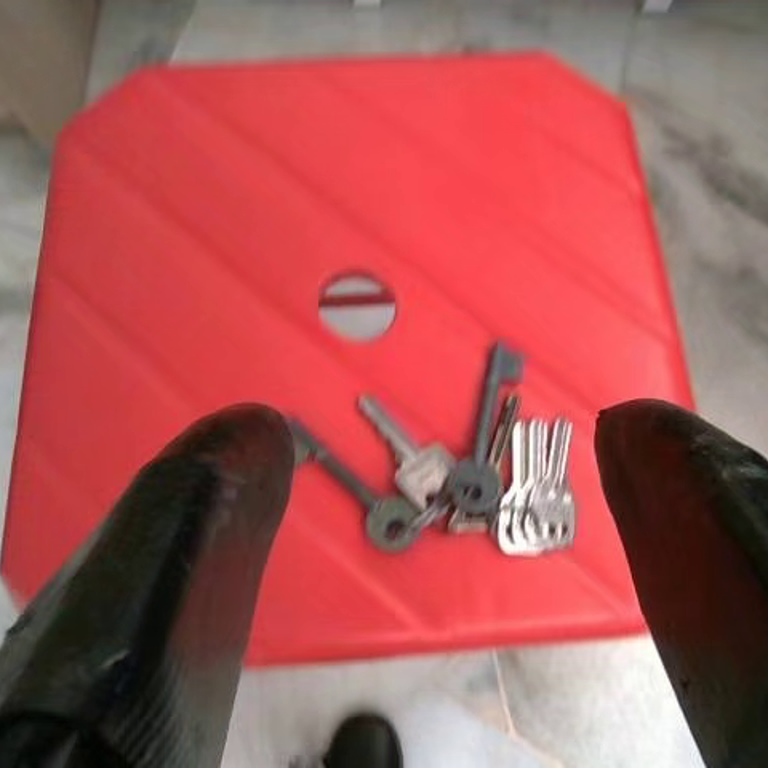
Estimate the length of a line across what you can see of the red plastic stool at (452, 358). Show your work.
Actual span ~ 26.4 cm
Endpoints: (25, 370), (683, 352)
Apparent span = sqrt((683 - 25)**2 + (370 - 352)**2) = 658 px
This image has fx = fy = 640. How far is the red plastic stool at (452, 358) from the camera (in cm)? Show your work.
Distance from the camera = focal length * actual span / apparent span = 640 * 26.4 / 658 = 25.7 cm
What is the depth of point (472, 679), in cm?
62.3
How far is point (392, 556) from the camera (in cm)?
22.8
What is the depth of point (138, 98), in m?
0.297
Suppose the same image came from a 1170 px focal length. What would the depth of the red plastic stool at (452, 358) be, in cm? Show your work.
Distance from the camera = focal length * actual span / apparent span = 1170 * 26.4 / 658 = 46.9 cm
